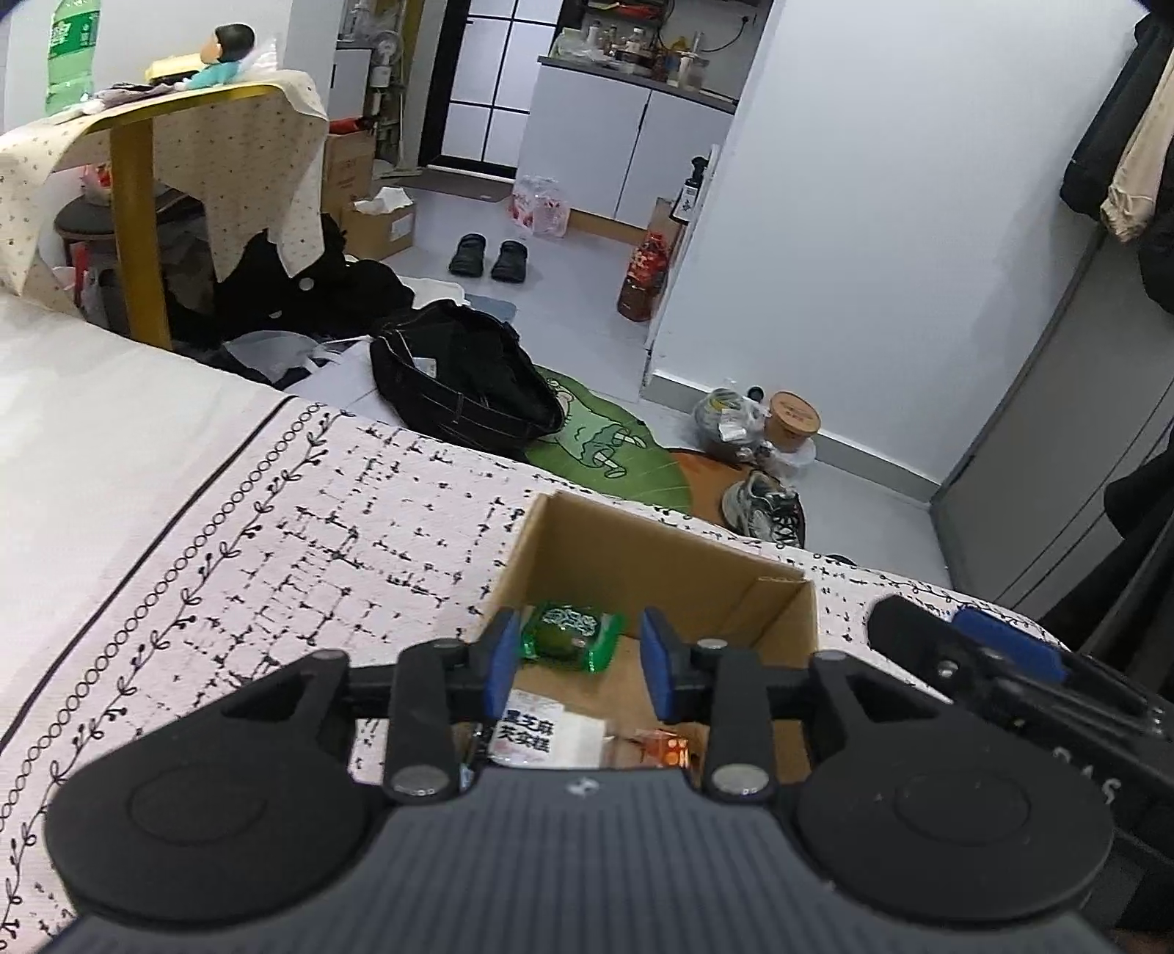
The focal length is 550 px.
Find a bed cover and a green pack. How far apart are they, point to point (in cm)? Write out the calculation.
Bed cover: at (202, 528), depth ~ 31.5 cm
Green pack: at (560, 634), depth ~ 29.1 cm
Difference across the image ~ 25.9 cm
Depth difference = 31.5 - 29.1 = 2.4 cm
Straight-line distance = sqrt(difference across the image**2 + depth difference**2) = sqrt(25.9**2 + 2.4**2) = 26.0 cm
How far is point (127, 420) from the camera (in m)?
0.355
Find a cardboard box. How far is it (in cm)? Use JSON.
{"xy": [348, 157], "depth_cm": 140.4}
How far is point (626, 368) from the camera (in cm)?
147.3
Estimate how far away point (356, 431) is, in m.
0.407
